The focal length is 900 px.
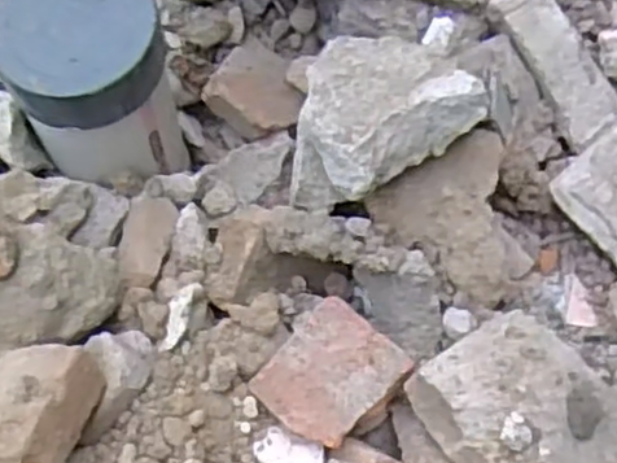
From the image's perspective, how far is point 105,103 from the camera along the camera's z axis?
2.156ft

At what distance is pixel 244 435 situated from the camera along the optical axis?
2.180 feet

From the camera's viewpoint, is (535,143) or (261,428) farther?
(535,143)

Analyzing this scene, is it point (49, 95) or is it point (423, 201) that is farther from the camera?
point (423, 201)

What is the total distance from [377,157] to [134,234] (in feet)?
0.705

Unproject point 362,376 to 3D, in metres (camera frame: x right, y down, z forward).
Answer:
(0.038, 0.105, 0.654)

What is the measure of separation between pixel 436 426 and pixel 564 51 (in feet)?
1.011

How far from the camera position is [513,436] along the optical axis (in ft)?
1.917

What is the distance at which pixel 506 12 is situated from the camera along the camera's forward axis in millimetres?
726

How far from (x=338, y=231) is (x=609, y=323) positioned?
0.218 m

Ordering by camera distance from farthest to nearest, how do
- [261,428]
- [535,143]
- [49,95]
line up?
[535,143], [261,428], [49,95]

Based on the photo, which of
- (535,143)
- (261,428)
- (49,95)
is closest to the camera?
(49,95)

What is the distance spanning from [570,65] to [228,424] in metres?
0.383

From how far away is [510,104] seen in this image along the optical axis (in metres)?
0.722

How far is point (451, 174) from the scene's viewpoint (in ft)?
2.232

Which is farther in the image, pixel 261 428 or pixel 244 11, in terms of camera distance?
pixel 244 11

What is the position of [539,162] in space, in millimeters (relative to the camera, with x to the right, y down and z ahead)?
(184, -54, 741)

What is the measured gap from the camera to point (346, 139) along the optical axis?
23.35 inches

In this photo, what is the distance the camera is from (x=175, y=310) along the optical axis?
0.668 meters

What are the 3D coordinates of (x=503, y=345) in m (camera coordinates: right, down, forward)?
(0.135, 0.080, 0.636)

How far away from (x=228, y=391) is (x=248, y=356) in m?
0.032

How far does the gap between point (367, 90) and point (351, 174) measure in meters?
0.073

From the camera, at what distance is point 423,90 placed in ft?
2.100
